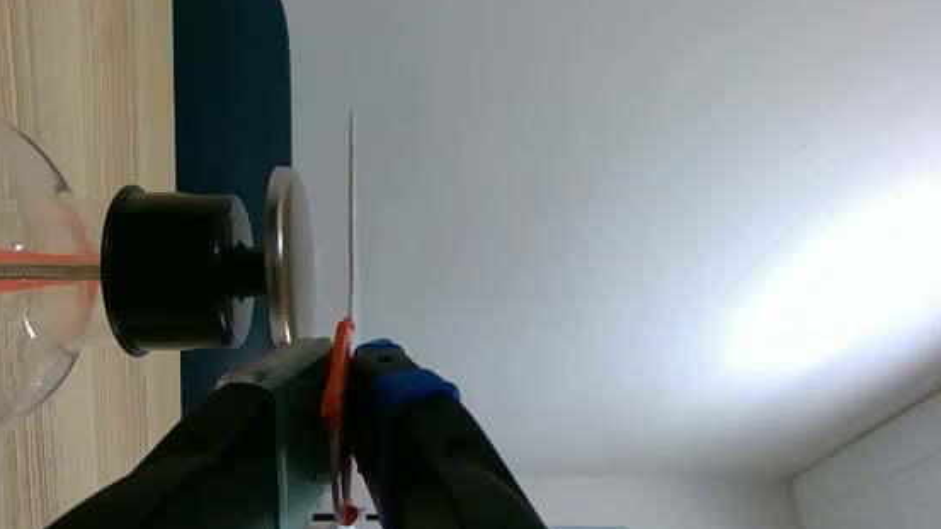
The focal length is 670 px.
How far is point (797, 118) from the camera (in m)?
1.09
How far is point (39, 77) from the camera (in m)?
0.32
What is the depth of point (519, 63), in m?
1.01
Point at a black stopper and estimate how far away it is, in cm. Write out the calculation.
Location: (181, 262)
Edge pixels: (101, 270), (264, 270)
Size in pixels = 264 − 101 = 163 px
True size ≈ 3.4 cm
Depth = focal length × true size ÷ size in pixels = 670 × 3.4 ÷ 163 = 14.0 cm
